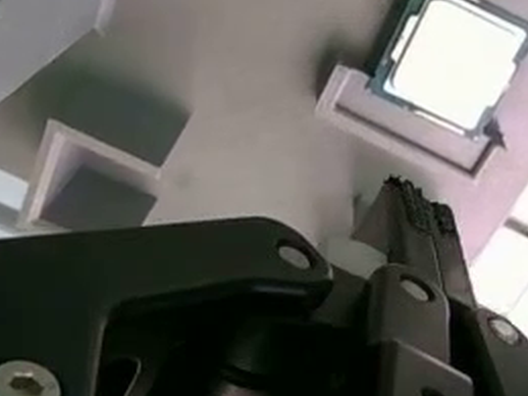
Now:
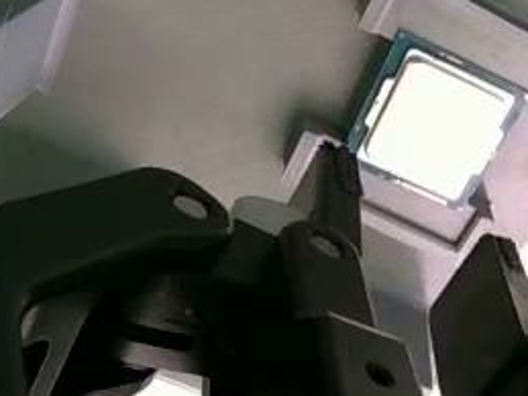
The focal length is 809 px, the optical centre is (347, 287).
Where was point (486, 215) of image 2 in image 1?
[499, 144]
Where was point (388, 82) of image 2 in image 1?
[412, 19]
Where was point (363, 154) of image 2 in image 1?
[389, 85]
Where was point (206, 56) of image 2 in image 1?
out of view
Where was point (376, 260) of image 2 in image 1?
hidden
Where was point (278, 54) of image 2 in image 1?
out of view
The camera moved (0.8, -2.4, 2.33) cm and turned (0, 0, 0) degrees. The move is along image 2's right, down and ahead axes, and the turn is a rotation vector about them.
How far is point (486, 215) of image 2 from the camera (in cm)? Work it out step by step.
Match in image 1: (499, 144)
Lens distortion: small
Without the rotation = (499, 144) rotated by (0, 0, 0) degrees = (499, 144)
Shift in y = 144 − 215 = -71 px
Pixels from centre = 144 − 287 = -143 px
Depth = (focal length × move down − pixels from centre × move ahead) ÷ shift = (809 × (-2.4) − (-143) × 2.33) ÷ (-71) = (-1941.6 − (-333.19)) ÷ (-71) = -1608.41 ÷ (-71) = 22.7 cm
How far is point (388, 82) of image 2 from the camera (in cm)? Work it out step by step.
Match in image 1: (412, 19)
Lens distortion: small
Without the rotation = (412, 19) rotated by (0, 0, 0) degrees = (412, 19)
Shift in y = 19 − 82 = -63 px
Pixels from centre = 19 − 287 = -268 px
Depth = (focal length × move down − pixels from centre × move ahead) ÷ shift = (809 × (-2.4) − (-268) × 2.33) ÷ (-63) = (-1941.6 − (-624.44)) ÷ (-63) = -1317.16 ÷ (-63) = 20.9 cm
